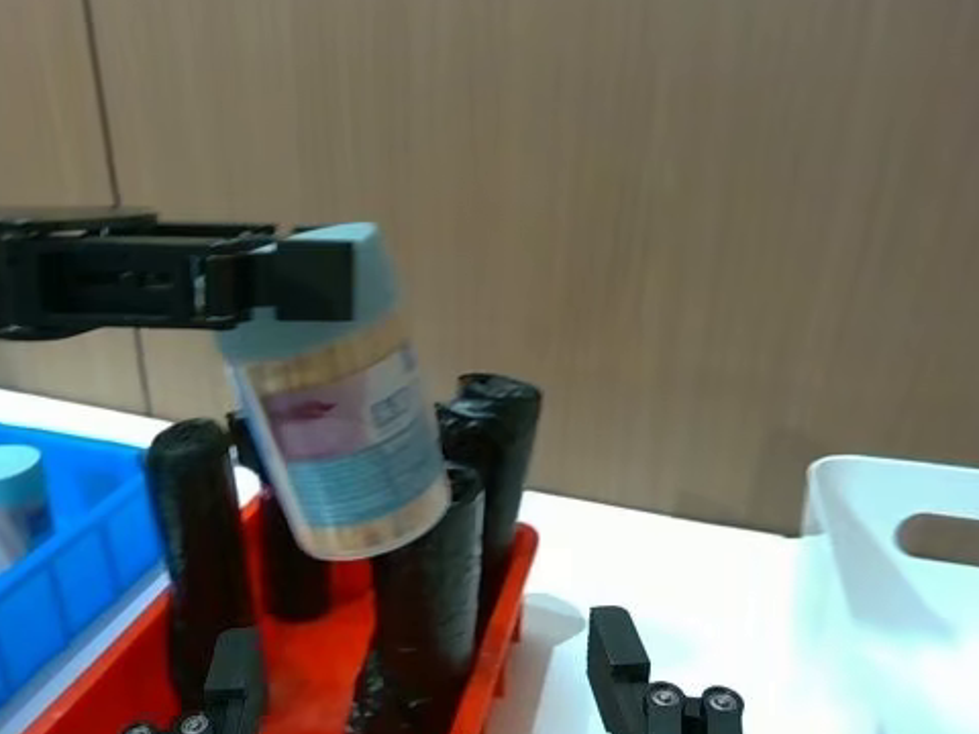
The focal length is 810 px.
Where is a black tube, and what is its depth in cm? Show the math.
Pixel: (190, 469)
Opposite edges: (167, 568), (244, 559)
Size in pixels = sqrt((244 - 167)**2 + (568 - 559)**2) = 78 px
Real size ~ 3.6 cm
Depth = focal length * real size / size in pixels = 810 * 3.6 / 78 = 37.4 cm
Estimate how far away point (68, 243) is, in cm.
16.6
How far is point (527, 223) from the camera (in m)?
0.569
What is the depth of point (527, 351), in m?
0.605
